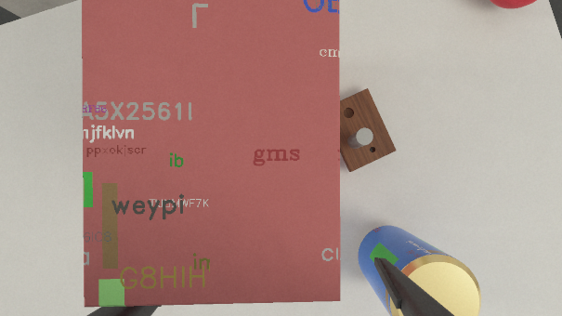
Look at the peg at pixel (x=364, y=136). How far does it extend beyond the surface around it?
Approximately 5 centimeters

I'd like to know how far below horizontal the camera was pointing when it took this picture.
Approximately 86°

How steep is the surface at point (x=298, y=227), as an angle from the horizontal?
Approximately 0°

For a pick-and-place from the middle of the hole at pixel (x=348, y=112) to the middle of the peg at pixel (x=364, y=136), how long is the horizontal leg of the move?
Approximately 3 centimeters

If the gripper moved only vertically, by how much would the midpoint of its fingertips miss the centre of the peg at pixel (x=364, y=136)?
Approximately 10 centimeters

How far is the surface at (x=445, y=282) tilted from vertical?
Approximately 90°

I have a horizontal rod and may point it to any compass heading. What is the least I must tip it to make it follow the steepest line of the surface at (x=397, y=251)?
Approximately 90°

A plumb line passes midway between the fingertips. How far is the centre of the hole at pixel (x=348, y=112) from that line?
Approximately 12 centimeters

